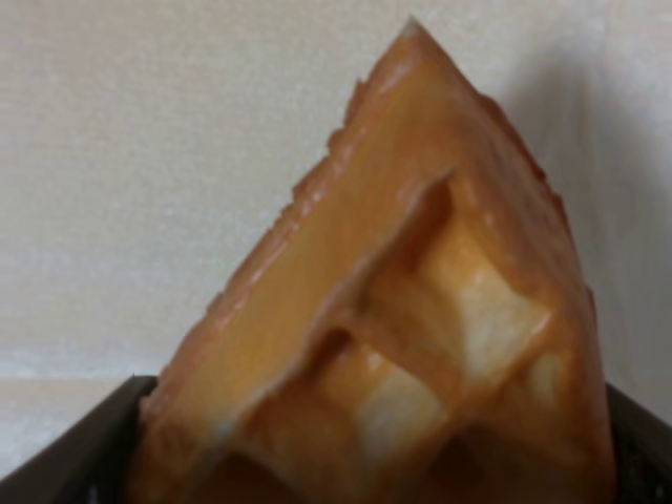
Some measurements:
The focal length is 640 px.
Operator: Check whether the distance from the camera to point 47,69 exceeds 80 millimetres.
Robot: Yes
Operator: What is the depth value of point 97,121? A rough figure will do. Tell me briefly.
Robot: 140 millimetres from the camera.
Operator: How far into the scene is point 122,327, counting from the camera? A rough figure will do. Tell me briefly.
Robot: Depth: 159 millimetres.
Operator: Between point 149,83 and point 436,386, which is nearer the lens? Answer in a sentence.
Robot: Point 436,386 is the nearer one.
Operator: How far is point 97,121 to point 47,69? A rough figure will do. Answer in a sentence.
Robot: They're about 14 millimetres apart.
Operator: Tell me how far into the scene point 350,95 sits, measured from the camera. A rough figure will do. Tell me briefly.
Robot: Looks like 137 millimetres.
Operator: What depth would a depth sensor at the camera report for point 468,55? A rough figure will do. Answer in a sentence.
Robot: It's about 133 millimetres away.
